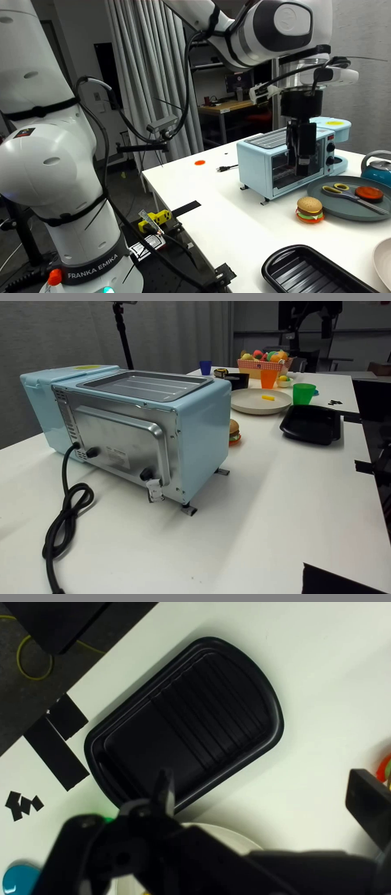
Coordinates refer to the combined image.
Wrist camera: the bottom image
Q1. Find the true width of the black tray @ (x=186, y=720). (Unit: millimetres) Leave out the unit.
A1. 153

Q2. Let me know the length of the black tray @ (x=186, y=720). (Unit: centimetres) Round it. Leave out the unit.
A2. 25

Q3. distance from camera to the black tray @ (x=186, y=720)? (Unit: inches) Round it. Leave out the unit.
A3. 16

